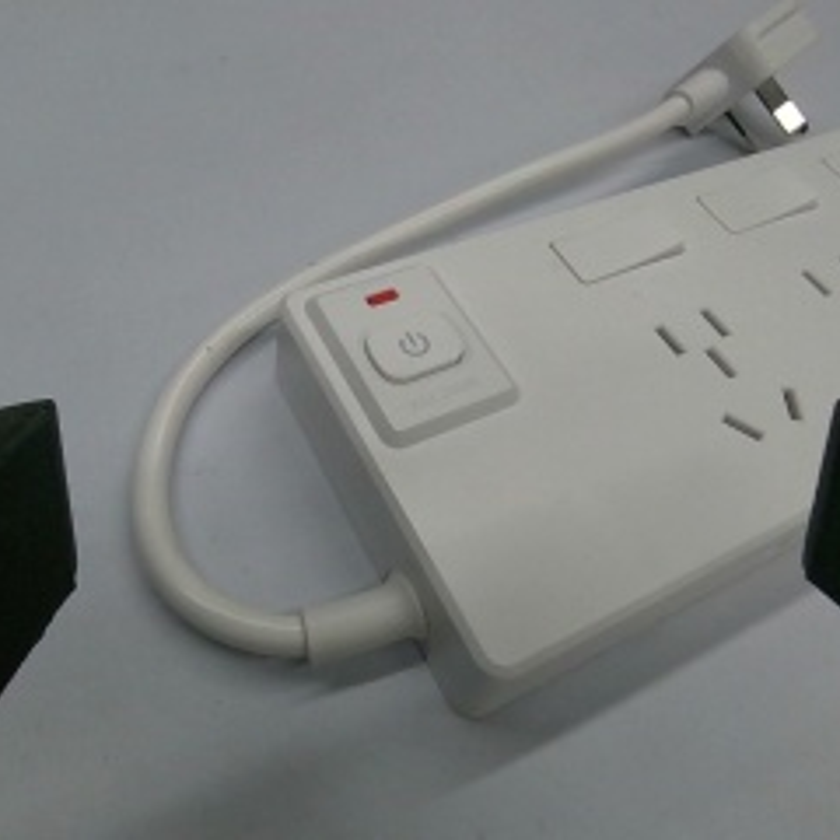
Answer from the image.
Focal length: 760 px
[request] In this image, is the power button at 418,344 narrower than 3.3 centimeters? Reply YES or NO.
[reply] YES.
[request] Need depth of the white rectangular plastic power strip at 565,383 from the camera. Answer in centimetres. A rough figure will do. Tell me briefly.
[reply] Roughly 15 centimeters from the viewpoint.
